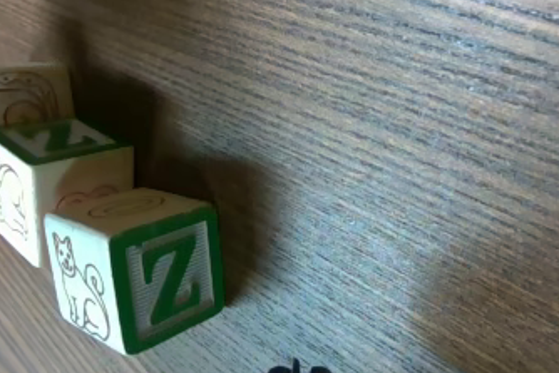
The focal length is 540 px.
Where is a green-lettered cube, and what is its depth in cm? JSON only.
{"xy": [133, 243], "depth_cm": 11.9}
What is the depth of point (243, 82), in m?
0.118
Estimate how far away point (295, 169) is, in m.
0.114
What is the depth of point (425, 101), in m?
0.091
